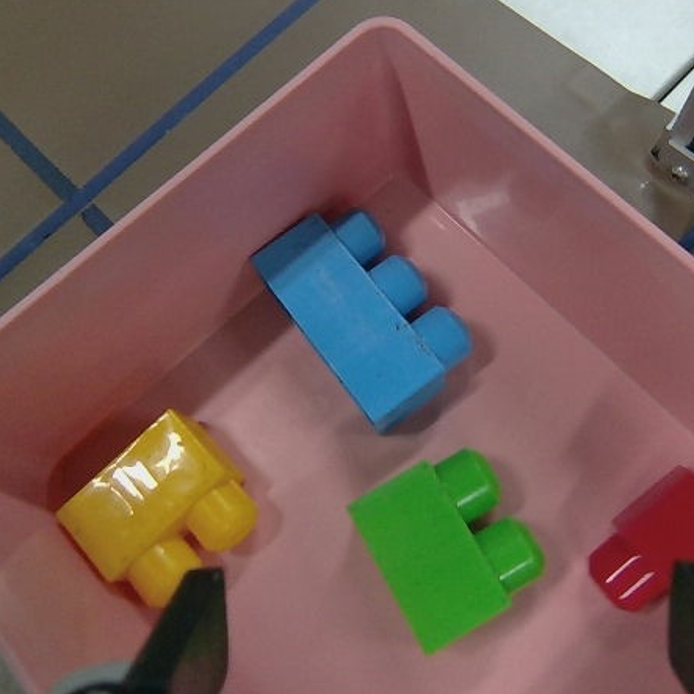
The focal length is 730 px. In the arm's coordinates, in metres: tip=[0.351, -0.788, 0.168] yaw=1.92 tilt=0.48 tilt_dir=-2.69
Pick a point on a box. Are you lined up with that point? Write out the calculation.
Box: at (403, 38)
Where the gripper would land: (444, 590)
Error right in the image ~ -0.005 m
Error up in the image ~ 0.197 m
Image right, in the arm's axes = (cos(yaw), sin(yaw)) = (cos(1.92), sin(1.92)) = (-0.342, 0.940)
Image up, in the arm's axes = (-sin(yaw), cos(yaw)) = (-0.940, -0.342)
Move = error right * image right + error up * image up = -0.005 * (-0.342, 0.940) + 0.197 * (-0.940, -0.342) = (-0.183, -0.072) m
New position = tip + move = (0.351, -0.788) + (-0.183, -0.072) = (0.168, -0.860) m
Length of the move = sqrt((-0.183)**2 + (-0.072)**2) = 0.197 m
Lined up (within 0.02 m)? 0.197 >= 0.02, so no
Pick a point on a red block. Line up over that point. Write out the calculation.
Red block: at (669, 536)
Where the gripper would land: (444, 590)
Error right in the image ~ 0.090 m
Error up in the image ~ 0.017 m
Image right, in the arm's axes = (cos(yaw), sin(yaw)) = (cos(1.92), sin(1.92)) = (-0.342, 0.940)
Image up, in the arm's axes = (-sin(yaw), cos(yaw)) = (-0.940, -0.342)
Move = error right * image right + error up * image up = 0.090 * (-0.342, 0.940) + 0.017 * (-0.940, -0.342) = (-0.047, 0.079) m
New position = tip + move = (0.351, -0.788) + (-0.047, 0.079) = (0.304, -0.709) m
Length of the move = sqrt((-0.047)**2 + 0.079**2) = 0.092 m
Lined up before moving (within 0.02 m)? 0.092 >= 0.02, so no
